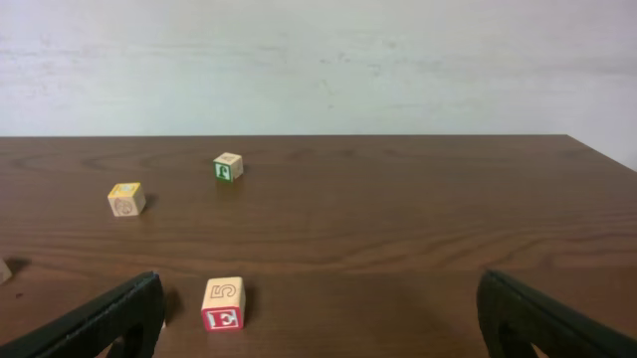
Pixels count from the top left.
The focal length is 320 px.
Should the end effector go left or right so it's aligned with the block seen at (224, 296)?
Pretty sure it's left.

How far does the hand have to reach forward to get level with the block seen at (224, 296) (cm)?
Close to 12.5 cm.

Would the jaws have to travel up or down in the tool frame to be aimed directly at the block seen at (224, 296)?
The gripper should go down.

